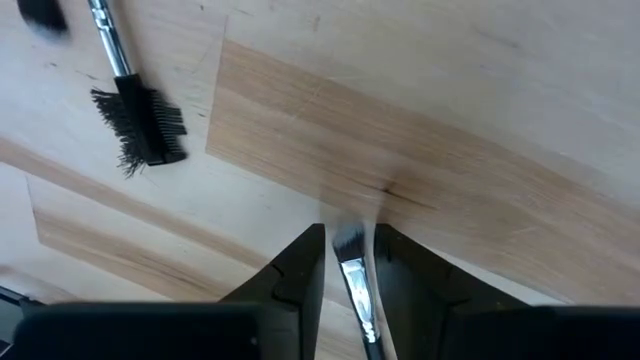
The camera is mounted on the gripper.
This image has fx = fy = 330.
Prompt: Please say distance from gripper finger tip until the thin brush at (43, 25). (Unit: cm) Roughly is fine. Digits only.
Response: 11

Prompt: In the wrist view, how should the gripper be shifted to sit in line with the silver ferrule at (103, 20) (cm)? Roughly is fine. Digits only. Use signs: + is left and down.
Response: [7, -7]

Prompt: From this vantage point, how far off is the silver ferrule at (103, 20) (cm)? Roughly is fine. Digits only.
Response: 8

